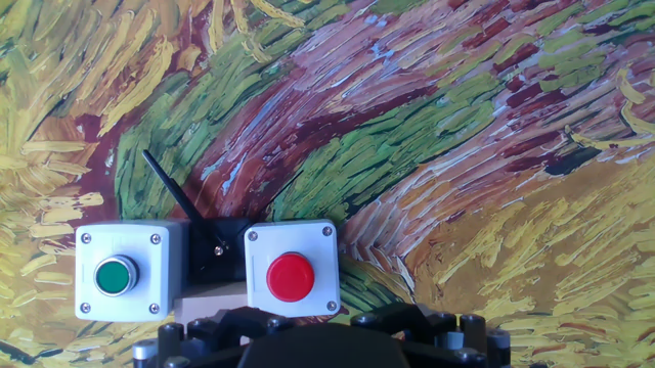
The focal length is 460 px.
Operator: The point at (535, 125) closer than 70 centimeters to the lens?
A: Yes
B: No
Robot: A
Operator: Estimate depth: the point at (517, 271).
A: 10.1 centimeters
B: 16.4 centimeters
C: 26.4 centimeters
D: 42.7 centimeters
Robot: D
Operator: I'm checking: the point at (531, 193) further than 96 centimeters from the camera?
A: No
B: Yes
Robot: A
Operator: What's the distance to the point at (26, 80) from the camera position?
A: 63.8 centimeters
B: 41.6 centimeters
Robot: B
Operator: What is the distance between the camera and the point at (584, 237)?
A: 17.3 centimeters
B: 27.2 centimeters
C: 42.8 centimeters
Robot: C
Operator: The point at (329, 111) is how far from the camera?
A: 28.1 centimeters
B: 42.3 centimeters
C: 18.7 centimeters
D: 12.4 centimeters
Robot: B
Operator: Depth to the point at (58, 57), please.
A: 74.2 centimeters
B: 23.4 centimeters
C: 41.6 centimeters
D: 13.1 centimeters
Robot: C
